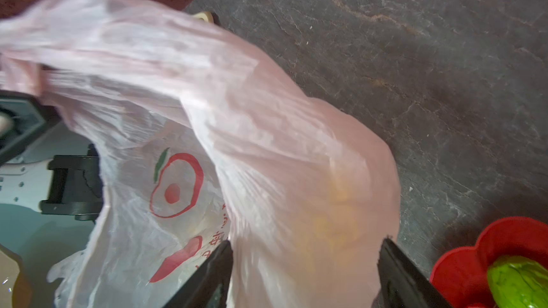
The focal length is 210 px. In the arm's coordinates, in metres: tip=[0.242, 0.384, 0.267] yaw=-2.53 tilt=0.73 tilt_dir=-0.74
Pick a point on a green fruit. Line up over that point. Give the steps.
Green fruit: pixel (534, 299)
Spot straight below the gripper: (334, 210)
Error right in the image ≈ 0.203 m
Error up in the image ≈ -0.073 m
Image right, in the arm's axes = (cos(yaw), sin(yaw)) = (cos(-2.53), sin(-2.53)) = (-0.819, -0.574)
Image up, in the arm's axes = (-sin(yaw), cos(yaw)) = (0.574, -0.819)
Move = error right × image right + error up × image up = 0.203 × (-0.819, -0.574) + (-0.073) × (0.574, -0.819) = (-0.208, -0.057) m
Target = tip + move = (0.242, 0.384) + (-0.208, -0.057) = (0.034, 0.327) m
Distance to move = √((-0.208)² + (-0.057)²) = 0.216 m
Already lined up (within 0.02 m)? 0.216 ≥ 0.02, so no
